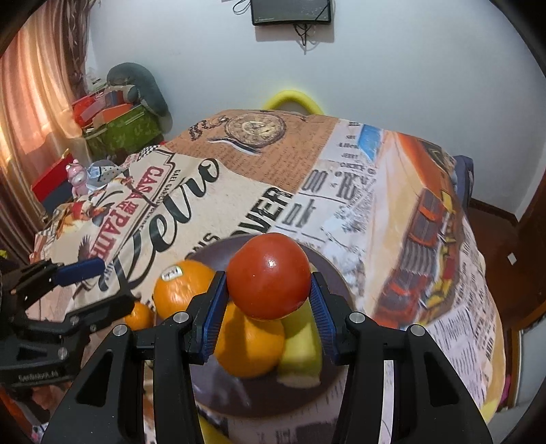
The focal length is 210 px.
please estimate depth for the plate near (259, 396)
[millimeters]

137mm

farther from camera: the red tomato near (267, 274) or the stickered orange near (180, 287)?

the stickered orange

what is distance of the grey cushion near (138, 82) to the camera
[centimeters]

96.5cm

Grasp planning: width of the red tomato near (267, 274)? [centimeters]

4.6cm

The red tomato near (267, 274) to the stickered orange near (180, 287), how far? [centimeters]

9.6cm

